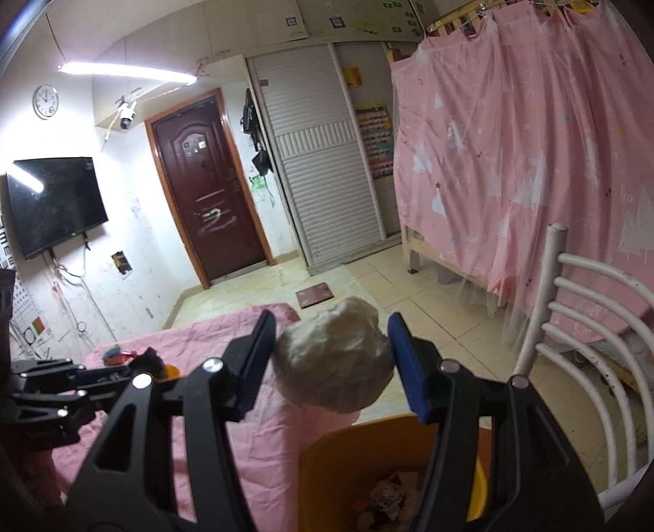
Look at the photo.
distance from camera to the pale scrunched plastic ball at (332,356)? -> 0.3 feet
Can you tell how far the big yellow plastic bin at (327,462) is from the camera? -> 0.9 feet
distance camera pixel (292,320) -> 1.3 feet
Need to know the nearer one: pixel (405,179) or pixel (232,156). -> Pixel (405,179)
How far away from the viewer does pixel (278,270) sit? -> 8.4 feet
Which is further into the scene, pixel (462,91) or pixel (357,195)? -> Pixel (357,195)
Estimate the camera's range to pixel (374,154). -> 6.9 feet
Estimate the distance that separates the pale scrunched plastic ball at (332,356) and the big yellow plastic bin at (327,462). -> 1.0 feet
